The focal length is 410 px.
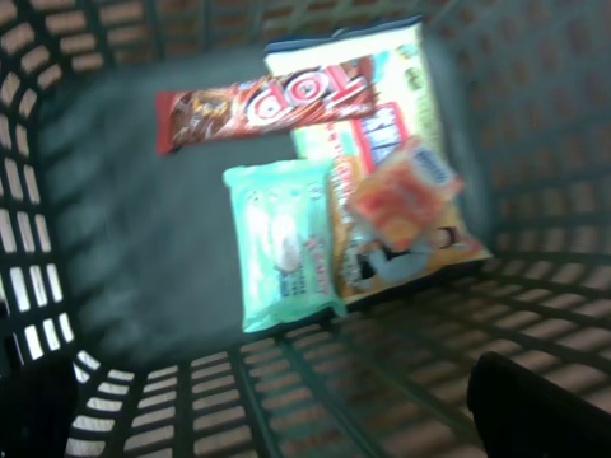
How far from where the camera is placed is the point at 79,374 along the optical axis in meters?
0.259

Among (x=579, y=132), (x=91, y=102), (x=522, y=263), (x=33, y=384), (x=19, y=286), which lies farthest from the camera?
(x=522, y=263)

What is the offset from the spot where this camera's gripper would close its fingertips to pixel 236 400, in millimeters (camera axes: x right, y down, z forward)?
(-29, 61, 131)

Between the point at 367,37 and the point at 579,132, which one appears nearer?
the point at 579,132

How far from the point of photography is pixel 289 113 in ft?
1.056

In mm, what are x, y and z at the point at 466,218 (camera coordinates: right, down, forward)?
(136, -9, 365)

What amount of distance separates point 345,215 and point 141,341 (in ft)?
0.598

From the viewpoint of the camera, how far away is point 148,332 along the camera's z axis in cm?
30.3

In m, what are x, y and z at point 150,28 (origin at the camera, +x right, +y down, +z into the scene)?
(-0.106, -0.137, 0.274)

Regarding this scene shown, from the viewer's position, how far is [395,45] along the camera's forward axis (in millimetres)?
339

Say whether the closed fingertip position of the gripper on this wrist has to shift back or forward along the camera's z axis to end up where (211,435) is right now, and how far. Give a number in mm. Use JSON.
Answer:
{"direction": "forward", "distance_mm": 98}

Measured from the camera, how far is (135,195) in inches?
12.13

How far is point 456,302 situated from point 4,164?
31.7cm

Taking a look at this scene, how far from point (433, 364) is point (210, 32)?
10.38 inches

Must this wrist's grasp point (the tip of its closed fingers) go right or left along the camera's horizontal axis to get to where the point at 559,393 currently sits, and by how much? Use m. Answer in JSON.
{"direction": "right", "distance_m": 0.053}

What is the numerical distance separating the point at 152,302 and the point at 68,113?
158 mm

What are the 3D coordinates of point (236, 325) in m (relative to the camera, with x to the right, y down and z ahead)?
(-0.054, 0.074, 0.314)

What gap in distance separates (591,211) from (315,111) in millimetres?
203

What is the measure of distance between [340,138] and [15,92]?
0.769 feet

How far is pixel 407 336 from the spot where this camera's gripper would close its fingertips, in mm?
188

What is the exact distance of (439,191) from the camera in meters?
0.308

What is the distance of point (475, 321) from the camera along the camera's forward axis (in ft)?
0.869

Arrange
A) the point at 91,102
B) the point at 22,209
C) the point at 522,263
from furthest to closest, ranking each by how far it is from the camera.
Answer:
1. the point at 522,263
2. the point at 91,102
3. the point at 22,209

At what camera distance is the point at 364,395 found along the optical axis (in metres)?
0.205

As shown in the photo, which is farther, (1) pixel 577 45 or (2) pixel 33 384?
(1) pixel 577 45

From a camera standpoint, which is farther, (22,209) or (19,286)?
(22,209)

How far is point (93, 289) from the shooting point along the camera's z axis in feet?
0.967
